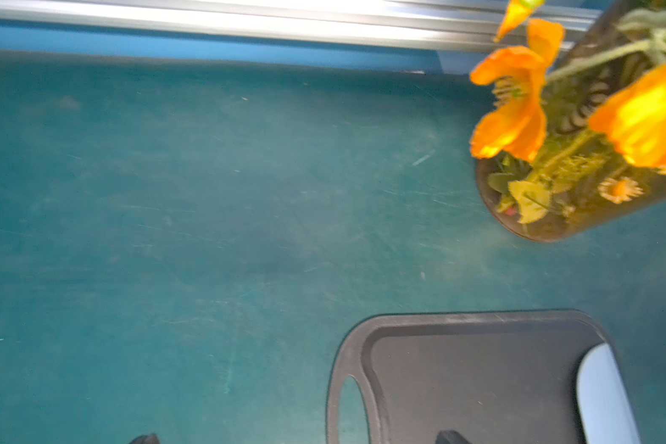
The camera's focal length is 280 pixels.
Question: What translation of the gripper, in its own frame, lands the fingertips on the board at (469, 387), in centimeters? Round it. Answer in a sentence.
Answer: It's 16 cm right, 14 cm down and 14 cm forward.

